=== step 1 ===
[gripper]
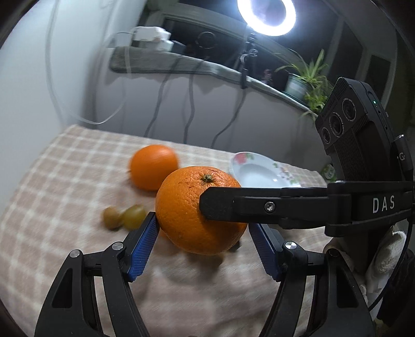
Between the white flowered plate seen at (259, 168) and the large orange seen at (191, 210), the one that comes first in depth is the large orange.
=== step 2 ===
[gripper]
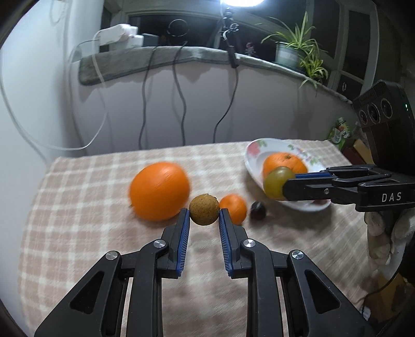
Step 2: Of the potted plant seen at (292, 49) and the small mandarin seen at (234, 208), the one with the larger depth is the potted plant.
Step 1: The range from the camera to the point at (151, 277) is 13.2 cm.
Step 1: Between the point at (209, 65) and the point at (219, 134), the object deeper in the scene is the point at (219, 134).
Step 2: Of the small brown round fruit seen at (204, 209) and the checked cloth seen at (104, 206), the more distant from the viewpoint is the checked cloth.
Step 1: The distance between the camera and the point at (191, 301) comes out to 12.2 cm.
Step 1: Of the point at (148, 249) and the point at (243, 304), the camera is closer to the point at (148, 249).
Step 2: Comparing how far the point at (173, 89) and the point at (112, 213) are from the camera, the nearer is the point at (112, 213).
